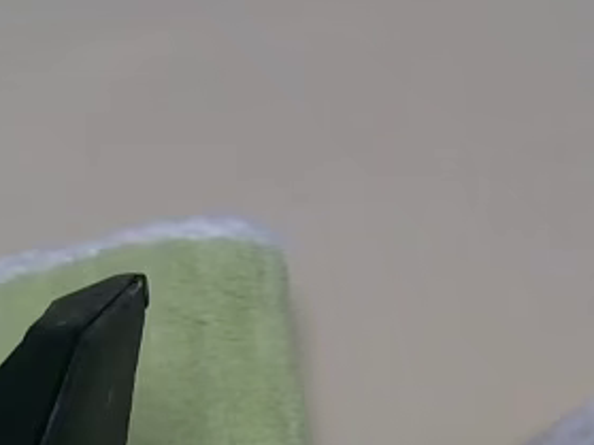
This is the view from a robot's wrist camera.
[INFO] lens-to-spot at [275, 179] distance: 0.292 metres
[INFO] distance from camera to the spot at [537, 209]: 0.274 metres
[INFO] distance the spot at [275, 179] to the spot at [537, 209]: 0.089 metres
[INFO] sensor-to-spot at [463, 228] distance: 0.269 metres
